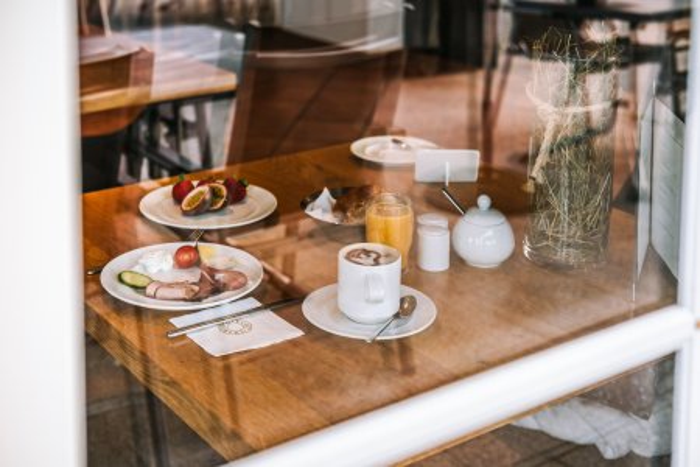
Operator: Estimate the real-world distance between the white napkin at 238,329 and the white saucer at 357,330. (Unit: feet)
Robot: about 0.5ft
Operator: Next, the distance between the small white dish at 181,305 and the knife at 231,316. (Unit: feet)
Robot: about 0.2ft
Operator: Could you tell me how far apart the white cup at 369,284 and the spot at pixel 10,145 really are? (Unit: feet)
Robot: about 2.3ft
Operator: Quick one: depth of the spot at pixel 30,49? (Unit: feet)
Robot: about 3.9ft
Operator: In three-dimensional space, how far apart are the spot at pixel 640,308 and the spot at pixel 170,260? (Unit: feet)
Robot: about 2.2ft
